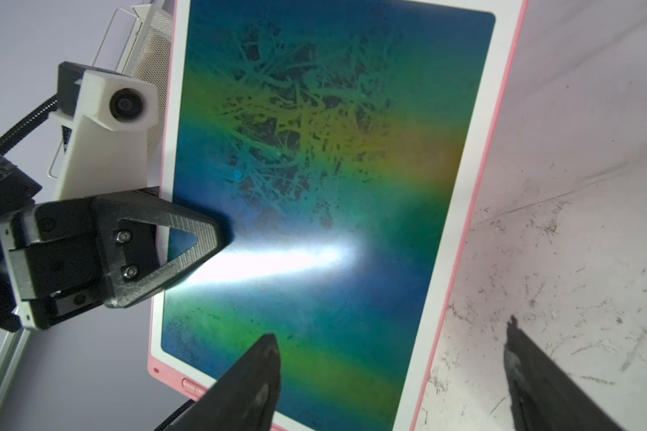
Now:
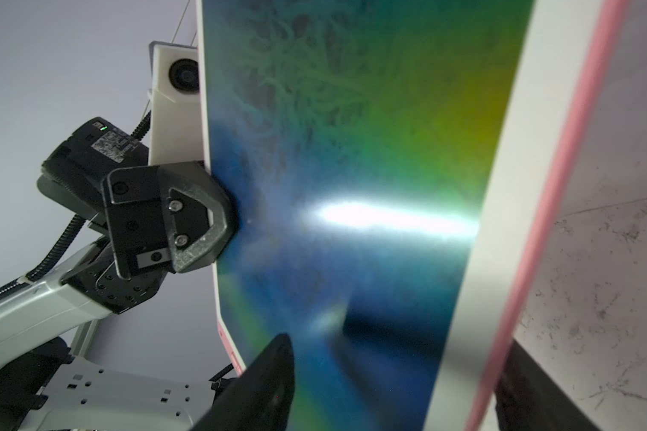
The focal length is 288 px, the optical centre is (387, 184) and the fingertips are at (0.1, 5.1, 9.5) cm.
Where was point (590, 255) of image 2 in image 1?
[520, 250]
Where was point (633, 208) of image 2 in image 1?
[551, 205]
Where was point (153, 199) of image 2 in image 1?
[86, 234]
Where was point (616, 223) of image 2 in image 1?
[538, 219]
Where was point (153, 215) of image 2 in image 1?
[82, 251]
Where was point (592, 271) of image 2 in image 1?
[523, 264]
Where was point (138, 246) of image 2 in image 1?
[60, 289]
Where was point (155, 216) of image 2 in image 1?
[84, 252]
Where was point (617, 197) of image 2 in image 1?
[539, 196]
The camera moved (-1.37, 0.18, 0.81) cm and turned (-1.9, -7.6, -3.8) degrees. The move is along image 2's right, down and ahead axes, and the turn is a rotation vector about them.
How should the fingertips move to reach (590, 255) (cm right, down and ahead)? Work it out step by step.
Same point in image 1: (520, 250)
Lens distortion: small
With the camera's turn undone = (520, 250) rotated by (1.9, 7.6, 3.8) degrees = (564, 255)
Parallax in x = 564 - 590 = -26 px
Pixels from centre = 564 - 387 = 177 px
Depth = (focal length * move right - pixels from centre * move ahead) / parallax = (288 * (-1.37) - 177 * 0.81) / (-26) = (-394.56 - 143.37) / (-26) = -537.93 / (-26) = 20.7 cm
Right of the camera ~ 14.7 cm
Down from the camera ~ 4.8 cm
Offset = (right, down, depth) - fingertips = (14.7, 4.8, 20.7) - (0.1, 5.1, 9.5) = (14.6, -0.3, 11.2) cm
Between the fingers? no
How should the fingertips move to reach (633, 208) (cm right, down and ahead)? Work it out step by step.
Same point in image 1: (551, 205)
Lens distortion: small
With the camera's turn undone = (551, 205) rotated by (1.9, 7.6, 3.8) degrees = (604, 210)
Parallax in x = 604 - 633 = -29 px
Pixels from centre = 604 - 387 = 217 px
Depth = (focal length * move right - pixels from centre * move ahead) / parallax = (288 * (-1.37) - 217 * 0.81) / (-29) = (-394.56 - 175.77) / (-29) = -570.33 / (-29) = 19.7 cm
Right of the camera ~ 16.9 cm
Down from the camera ~ 1.5 cm
Offset = (right, down, depth) - fingertips = (16.9, 1.5, 19.7) - (0.1, 5.1, 9.5) = (16.8, -3.6, 10.2) cm
Between the fingers? no
